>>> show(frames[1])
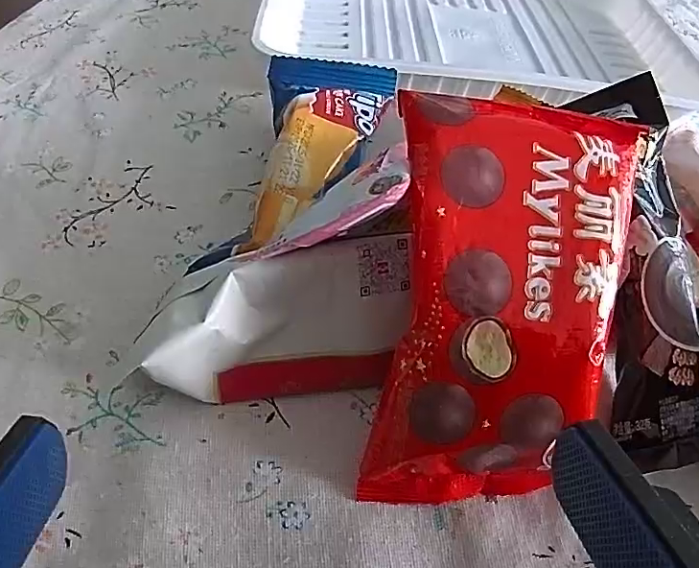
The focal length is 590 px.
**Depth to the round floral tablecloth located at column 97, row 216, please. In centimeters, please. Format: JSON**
{"answer_cm": 28.5}

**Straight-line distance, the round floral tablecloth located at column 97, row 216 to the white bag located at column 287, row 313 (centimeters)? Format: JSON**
{"answer_cm": 13.9}

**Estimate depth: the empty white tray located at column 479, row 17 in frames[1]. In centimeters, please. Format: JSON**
{"answer_cm": 45.2}

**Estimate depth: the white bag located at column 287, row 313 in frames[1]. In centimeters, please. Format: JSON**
{"answer_cm": 20.9}

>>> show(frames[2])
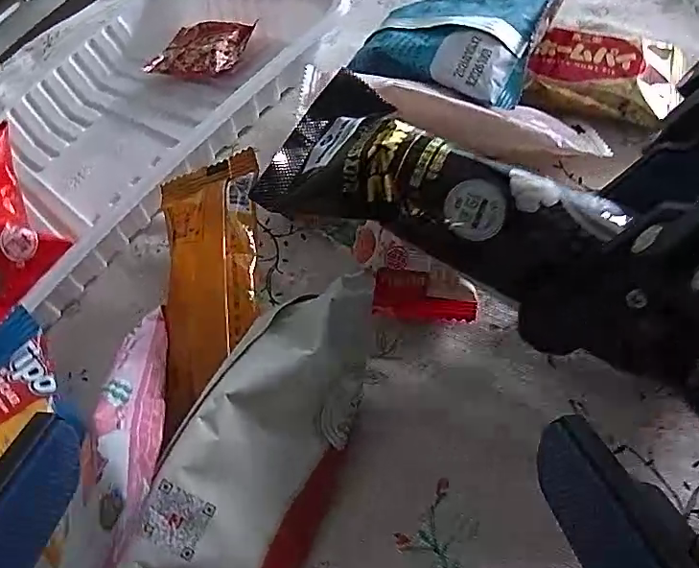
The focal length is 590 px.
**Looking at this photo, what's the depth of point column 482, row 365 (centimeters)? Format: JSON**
{"answer_cm": 20.8}

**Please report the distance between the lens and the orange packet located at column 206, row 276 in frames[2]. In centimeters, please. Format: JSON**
{"answer_cm": 21.9}

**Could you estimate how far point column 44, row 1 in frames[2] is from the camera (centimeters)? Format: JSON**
{"answer_cm": 186.5}

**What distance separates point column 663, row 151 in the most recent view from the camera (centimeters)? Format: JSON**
{"answer_cm": 15.4}

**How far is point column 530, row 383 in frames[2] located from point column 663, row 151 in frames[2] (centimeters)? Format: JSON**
{"answer_cm": 9.0}

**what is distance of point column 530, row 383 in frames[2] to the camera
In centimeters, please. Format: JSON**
{"answer_cm": 19.8}

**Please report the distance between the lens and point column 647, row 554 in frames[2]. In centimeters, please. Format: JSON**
{"answer_cm": 7.1}

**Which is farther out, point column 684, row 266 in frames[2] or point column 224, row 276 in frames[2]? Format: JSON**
{"answer": "point column 224, row 276 in frames[2]"}

